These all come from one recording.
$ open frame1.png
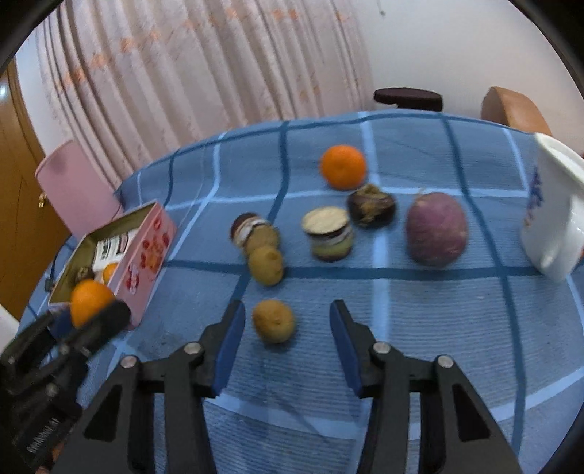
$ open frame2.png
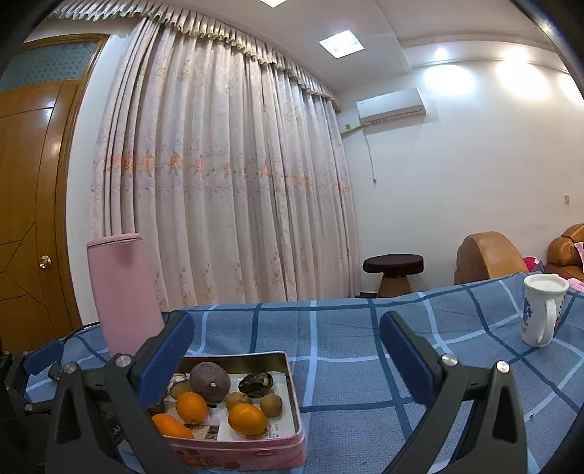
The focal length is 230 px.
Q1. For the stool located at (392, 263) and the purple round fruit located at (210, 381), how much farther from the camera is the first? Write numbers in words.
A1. One thousand six hundred fifty-five millimetres

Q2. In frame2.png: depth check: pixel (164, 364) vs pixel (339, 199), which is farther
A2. Pixel (339, 199)

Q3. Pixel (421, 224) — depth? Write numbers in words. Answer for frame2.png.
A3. Two thousand one hundred forty-eight millimetres

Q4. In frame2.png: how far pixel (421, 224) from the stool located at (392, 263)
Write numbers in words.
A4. Seven hundred thirty-three millimetres

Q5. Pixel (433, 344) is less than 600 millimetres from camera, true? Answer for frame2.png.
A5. Yes

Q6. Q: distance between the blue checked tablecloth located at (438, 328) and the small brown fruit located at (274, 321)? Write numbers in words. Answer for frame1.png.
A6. One hundred two millimetres

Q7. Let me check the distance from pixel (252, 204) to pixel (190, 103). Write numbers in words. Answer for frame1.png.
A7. One thousand ninety-seven millimetres

